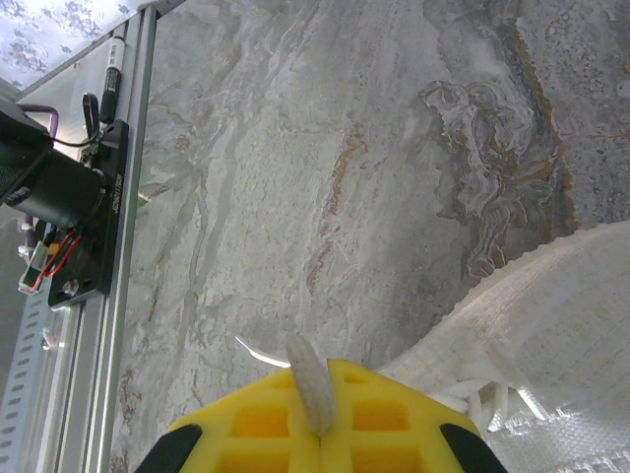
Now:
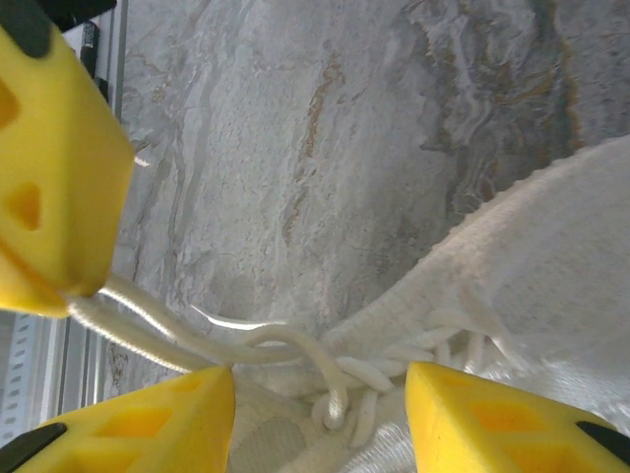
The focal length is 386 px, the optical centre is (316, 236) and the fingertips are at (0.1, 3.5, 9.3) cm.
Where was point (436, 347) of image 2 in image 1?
[469, 396]
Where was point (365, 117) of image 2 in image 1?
[387, 183]
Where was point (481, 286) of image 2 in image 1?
[506, 344]
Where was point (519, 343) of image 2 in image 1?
[540, 395]
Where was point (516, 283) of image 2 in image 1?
[531, 342]
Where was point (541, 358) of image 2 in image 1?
[557, 409]
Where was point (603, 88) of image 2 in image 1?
[593, 179]
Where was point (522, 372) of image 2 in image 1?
[540, 421]
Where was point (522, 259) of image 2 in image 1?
[537, 322]
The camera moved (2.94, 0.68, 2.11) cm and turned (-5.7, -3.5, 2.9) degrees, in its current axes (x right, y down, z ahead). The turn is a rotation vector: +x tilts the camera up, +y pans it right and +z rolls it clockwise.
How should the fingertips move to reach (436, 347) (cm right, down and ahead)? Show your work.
Same point in image 1: (469, 396)
Lens distortion: small
With the camera's turn undone = (469, 396) rotated by (5.7, 3.5, -2.9) degrees = (498, 348)
Disparity in x = 498 − 436 = 62 px
Pixels from centre = 498 − 316 = 182 px
Depth = (focal length × move right − pixels from centre × move ahead) ÷ disparity = (386 × 2.94 − 182 × 2.11) ÷ 62 = (1134.84 − 384.02) ÷ 62 = 750.82 ÷ 62 = 12.1 cm
Right of the camera = (x − centre x) × depth ÷ focal length = (436 − 316) × 12.1 ÷ 386 = 3.8 cm
Down from the camera = (y − centre y) × depth ÷ focal length = (347 − 236) × 12.1 ÷ 386 = 3.5 cm
From the fingertips = (right, down, depth) − fingertips = (3.8, 3.5, 12.1) − (0.1, 3.5, 9.3) = (3.7, 0.0, 2.8) cm
Between the fingers? no
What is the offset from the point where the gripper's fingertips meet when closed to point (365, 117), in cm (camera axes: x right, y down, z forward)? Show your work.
Same point in image 1: (387, 183)
Lens distortion: small
With the camera's turn undone = (387, 183) rotated by (5.7, 3.5, -2.9) degrees = (409, 138)
Disparity in x = 409 − 365 = 44 px
Pixels from centre = 409 − 316 = 93 px
Depth = (focal length × move right − pixels from centre × move ahead) ÷ disparity = (386 × 2.94 − 93 × 2.11) ÷ 44 = (1134.84 − 196.23) ÷ 44 = 938.61 ÷ 44 = 21.3 cm
Right of the camera = (x − centre x) × depth ÷ focal length = (365 − 316) × 21.3 ÷ 386 = 2.7 cm
Down from the camera = (y − centre y) × depth ÷ focal length = (117 − 236) × 21.3 ÷ 386 = -6.6 cm
From the fingertips = (right, down, depth) − fingertips = (2.7, -6.6, 21.3) − (0.1, 3.5, 9.3) = (2.6, -10.1, 12.0) cm
Between the fingers? no
